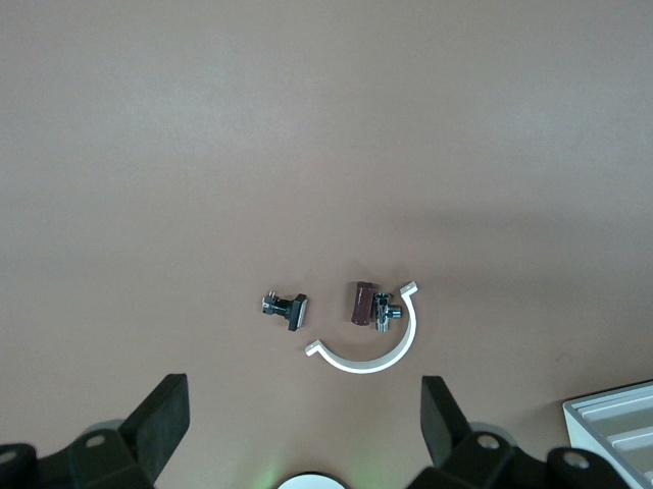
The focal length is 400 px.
Locate a white curved strip and estimate the distance from the camera (centimetres). Answer: (x=382, y=365), 61.8 centimetres
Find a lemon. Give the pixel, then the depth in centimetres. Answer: lemon not visible
